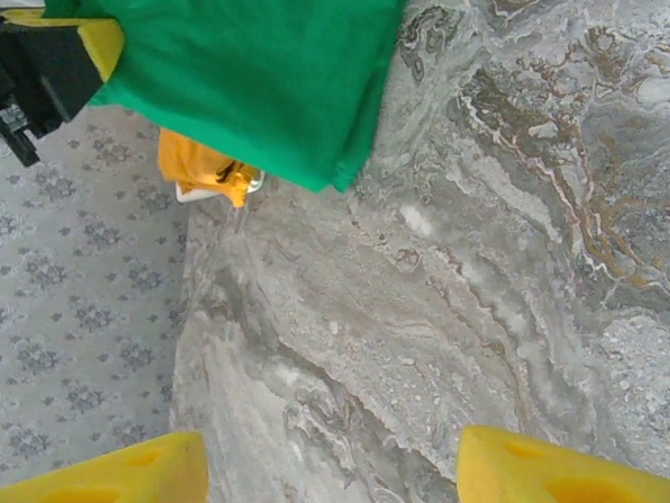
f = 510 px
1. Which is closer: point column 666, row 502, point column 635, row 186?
point column 666, row 502
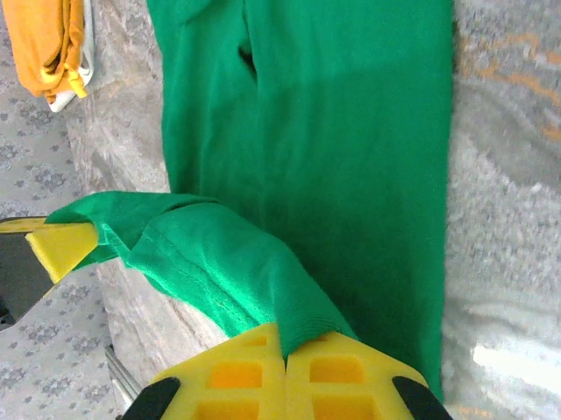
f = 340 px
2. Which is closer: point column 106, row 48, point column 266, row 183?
point column 266, row 183
